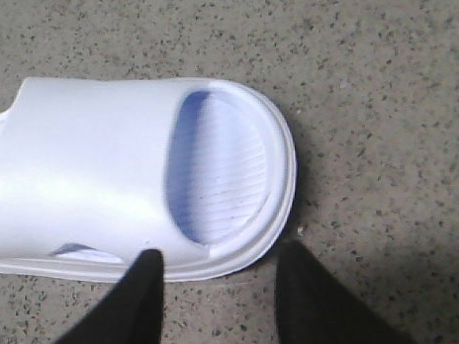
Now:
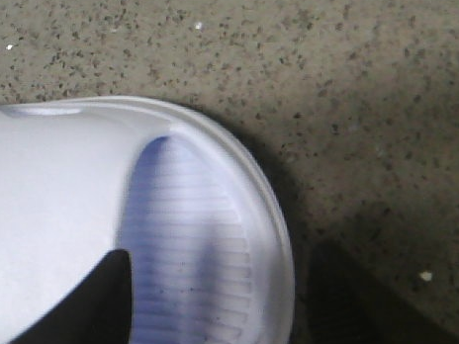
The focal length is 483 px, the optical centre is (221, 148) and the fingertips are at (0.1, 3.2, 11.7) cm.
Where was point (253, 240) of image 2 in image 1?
[268, 149]
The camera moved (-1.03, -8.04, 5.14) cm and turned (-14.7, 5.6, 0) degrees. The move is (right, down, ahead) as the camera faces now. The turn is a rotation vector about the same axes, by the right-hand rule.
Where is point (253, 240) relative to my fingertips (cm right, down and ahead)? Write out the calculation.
Match in image 1: (268, 149)
Lens distortion: small
Corrected for the turn = (268, 149) rotated by (14.7, -5.6, 0) degrees = (221, 23)
Shift in y = 23 − 240 = -217 px
Pixels from centre = 23 − 148 = -125 px
Depth = (focal length × move down − pixels from centre × move ahead) ÷ shift = (483 × (-8.04) − (-125) × 5.14) ÷ (-217) = (-3883.32 − (-642.5)) ÷ (-217) = -3240.82 ÷ (-217) = 14.9 cm
Right of the camera = (x − centre x) × depth ÷ focal length = (253 − 221) × 14.9 ÷ 483 = 1.0 cm
Down from the camera = (y − centre y) × depth ÷ focal length = (240 − 148) × 14.9 ÷ 483 = 2.8 cm
From the fingertips = (right, down, depth) − fingertips = (1.0, 2.8, 14.9) − (0.1, 3.2, 11.7) = (0.9, -0.4, 3.2) cm
Between the fingers? no
